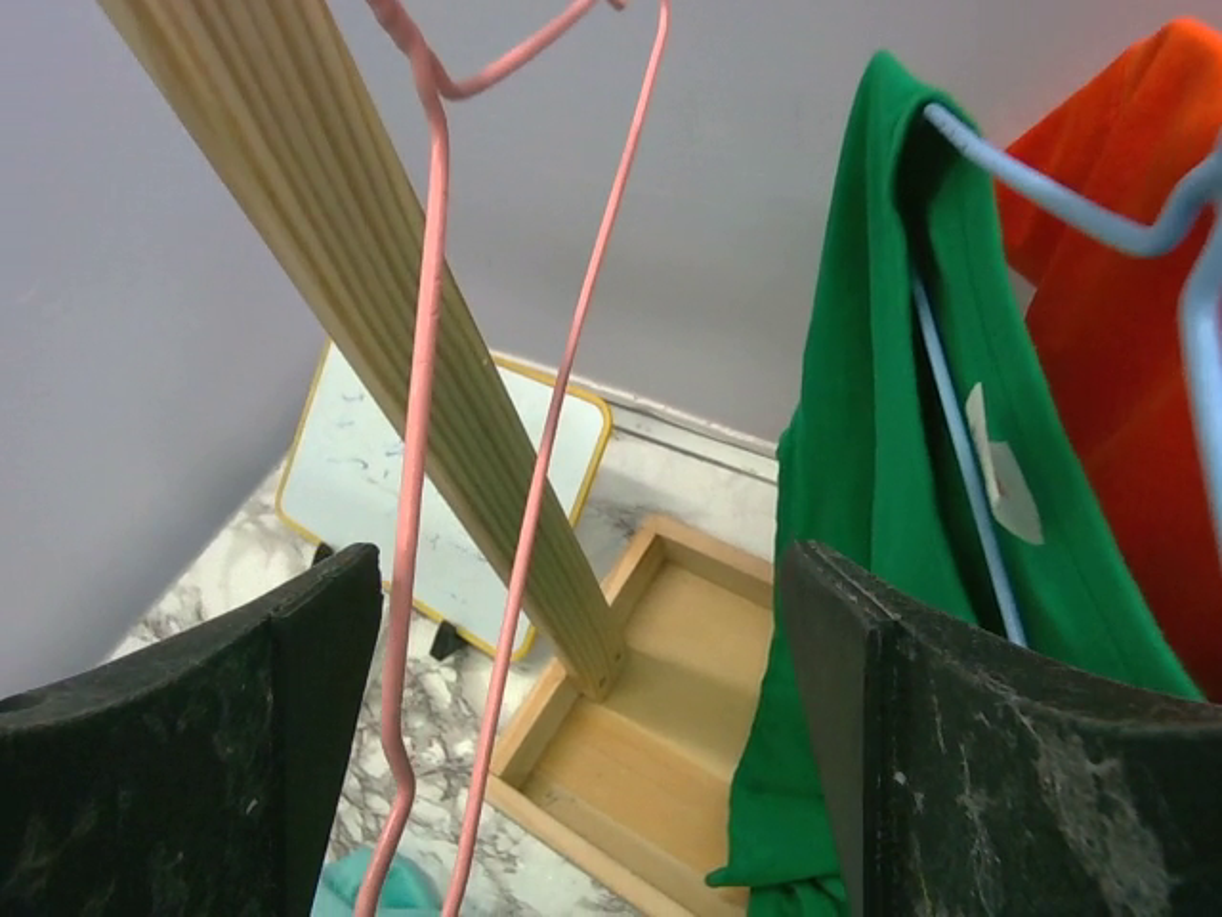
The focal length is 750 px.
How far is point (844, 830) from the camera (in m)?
0.11
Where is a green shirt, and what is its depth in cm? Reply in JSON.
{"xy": [898, 167], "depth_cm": 22.3}
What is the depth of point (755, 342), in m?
0.58
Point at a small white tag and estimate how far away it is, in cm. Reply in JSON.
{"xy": [1007, 491], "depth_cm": 17.8}
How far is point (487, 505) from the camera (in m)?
0.34
